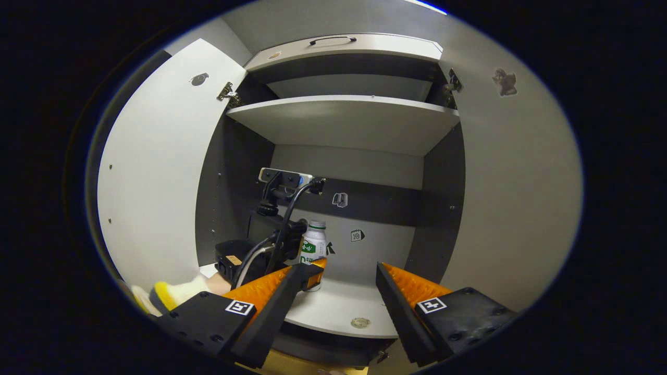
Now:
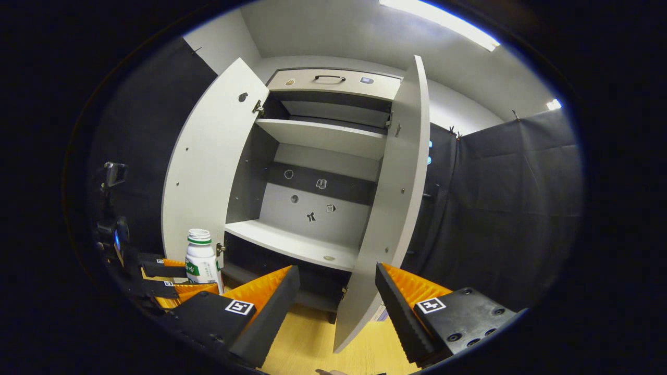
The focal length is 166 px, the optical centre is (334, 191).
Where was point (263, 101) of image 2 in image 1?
[237, 84]
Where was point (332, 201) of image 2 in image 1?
[358, 225]
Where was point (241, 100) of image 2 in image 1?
[196, 83]
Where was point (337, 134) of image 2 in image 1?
[360, 113]
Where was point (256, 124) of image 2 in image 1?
[228, 116]
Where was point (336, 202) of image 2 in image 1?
[365, 226]
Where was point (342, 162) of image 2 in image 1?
[369, 165]
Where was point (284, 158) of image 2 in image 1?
[282, 167]
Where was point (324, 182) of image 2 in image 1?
[344, 196]
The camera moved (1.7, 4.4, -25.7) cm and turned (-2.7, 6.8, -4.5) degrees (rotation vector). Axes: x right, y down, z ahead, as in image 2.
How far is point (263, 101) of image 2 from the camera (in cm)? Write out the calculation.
In image 1: (237, 84)
Lens distortion: too large to triangulate
Depth by eye ≈ 49.4 cm
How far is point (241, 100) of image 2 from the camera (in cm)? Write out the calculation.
In image 1: (196, 83)
Lens distortion: too large to triangulate
Depth by eye ≈ 38.1 cm
